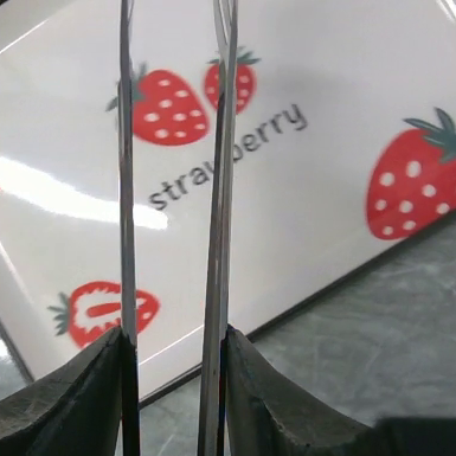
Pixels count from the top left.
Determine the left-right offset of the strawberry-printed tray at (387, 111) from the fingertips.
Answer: Right by 0.123 m
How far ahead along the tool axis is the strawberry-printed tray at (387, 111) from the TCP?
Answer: Approximately 0.178 m
